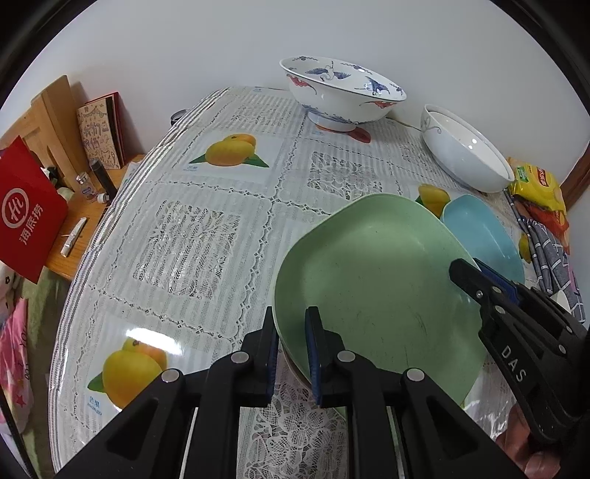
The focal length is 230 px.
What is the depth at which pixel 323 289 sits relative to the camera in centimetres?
13.8

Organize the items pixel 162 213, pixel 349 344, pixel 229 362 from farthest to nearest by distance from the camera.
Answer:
pixel 162 213 → pixel 349 344 → pixel 229 362

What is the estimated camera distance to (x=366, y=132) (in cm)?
29.3

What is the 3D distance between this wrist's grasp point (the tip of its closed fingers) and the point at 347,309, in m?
0.037

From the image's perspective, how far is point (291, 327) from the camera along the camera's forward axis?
0.115m

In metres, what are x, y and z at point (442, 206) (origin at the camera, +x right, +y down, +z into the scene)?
(0.179, -0.060, 0.221)

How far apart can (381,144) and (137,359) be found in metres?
0.367

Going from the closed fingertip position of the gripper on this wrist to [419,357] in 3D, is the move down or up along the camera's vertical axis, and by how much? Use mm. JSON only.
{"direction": "down", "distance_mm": 37}

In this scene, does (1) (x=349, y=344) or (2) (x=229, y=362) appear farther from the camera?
(1) (x=349, y=344)

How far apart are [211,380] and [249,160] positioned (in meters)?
0.214

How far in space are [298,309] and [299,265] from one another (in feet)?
0.083

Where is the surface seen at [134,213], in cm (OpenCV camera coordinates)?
(-15.0, -4.1, 17.6)

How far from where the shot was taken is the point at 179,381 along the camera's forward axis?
62 millimetres

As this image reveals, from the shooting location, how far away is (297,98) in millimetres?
241

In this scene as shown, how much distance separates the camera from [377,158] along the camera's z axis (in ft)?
0.839

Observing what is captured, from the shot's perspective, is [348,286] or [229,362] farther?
[348,286]

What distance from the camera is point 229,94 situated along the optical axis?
1.016 feet

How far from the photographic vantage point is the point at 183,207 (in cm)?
18.5

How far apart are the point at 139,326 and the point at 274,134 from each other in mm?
252

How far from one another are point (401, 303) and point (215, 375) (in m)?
0.131

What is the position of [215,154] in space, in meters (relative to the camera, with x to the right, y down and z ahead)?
(-0.084, -0.114, 0.223)

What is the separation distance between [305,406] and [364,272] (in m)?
0.098

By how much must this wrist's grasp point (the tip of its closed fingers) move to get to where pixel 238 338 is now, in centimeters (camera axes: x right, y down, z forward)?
(-3.4, 1.9, 1.0)

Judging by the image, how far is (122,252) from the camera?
15.7 cm

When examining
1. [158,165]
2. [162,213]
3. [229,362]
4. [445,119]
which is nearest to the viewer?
[229,362]

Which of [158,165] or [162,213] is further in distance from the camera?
[158,165]

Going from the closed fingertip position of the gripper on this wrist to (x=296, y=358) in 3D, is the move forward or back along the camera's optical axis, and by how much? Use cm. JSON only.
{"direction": "back", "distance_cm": 2.3}
